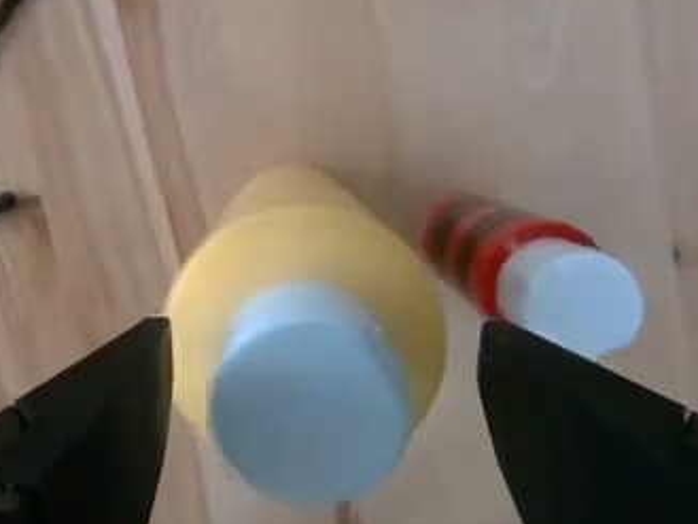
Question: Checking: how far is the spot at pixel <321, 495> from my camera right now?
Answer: Approximately 97mm.

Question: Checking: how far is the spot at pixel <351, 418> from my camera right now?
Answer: Approximately 95mm.

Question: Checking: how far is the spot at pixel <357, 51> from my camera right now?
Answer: Approximately 244mm.

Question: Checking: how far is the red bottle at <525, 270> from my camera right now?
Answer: Approximately 169mm.

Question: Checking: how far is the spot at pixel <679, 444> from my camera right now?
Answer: Approximately 72mm.

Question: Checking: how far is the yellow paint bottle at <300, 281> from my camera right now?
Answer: Approximately 112mm.

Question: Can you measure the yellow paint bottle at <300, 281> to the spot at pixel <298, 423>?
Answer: Approximately 25mm.

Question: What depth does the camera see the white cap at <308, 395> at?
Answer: Approximately 94mm.

